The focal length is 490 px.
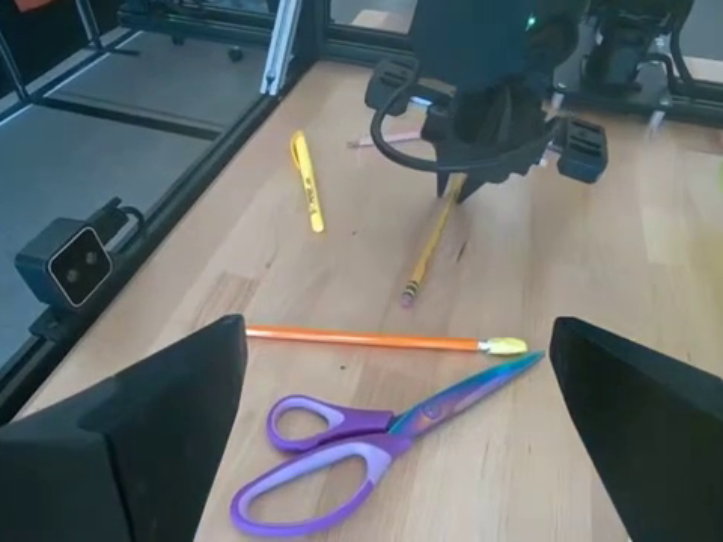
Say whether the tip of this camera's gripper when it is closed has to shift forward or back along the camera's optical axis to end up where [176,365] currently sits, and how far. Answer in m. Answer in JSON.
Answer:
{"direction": "back", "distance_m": 0.027}

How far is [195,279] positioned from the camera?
0.363 m

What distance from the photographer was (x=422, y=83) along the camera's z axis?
13.84 inches

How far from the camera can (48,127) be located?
1.972m

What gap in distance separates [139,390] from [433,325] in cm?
28.3

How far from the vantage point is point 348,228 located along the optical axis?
1.340 feet

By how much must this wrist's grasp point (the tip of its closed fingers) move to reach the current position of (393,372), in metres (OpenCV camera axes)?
(0.012, 0.047, 0.207)

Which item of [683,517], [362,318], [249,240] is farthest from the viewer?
[249,240]

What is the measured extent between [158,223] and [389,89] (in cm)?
21.2

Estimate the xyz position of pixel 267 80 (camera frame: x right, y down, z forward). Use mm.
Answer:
(-108, -217, 554)

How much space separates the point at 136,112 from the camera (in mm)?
2078

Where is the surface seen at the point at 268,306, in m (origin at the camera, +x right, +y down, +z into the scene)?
(-0.066, 0.025, 0.348)

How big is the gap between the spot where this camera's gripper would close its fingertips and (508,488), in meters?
0.204

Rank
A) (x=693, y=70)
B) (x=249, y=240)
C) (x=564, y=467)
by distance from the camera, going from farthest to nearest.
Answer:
(x=693, y=70)
(x=249, y=240)
(x=564, y=467)

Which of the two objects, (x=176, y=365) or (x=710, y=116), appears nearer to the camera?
(x=176, y=365)

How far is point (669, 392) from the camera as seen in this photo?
0.242 ft

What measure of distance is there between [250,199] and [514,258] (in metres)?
0.228

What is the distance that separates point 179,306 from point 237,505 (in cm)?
14.9

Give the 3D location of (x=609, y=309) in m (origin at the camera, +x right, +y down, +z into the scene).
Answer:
(0.181, 0.028, 0.362)

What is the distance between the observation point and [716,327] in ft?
1.168

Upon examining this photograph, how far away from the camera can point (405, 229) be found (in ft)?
1.346

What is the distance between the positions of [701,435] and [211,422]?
0.080 meters

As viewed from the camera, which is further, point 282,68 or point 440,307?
point 282,68

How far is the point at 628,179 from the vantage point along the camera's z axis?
1.558 ft

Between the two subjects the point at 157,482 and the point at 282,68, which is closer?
the point at 157,482

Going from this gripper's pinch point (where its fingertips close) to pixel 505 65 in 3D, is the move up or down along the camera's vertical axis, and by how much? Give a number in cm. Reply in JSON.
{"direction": "up", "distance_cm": 12.4}

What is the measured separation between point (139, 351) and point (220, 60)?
245.6 centimetres
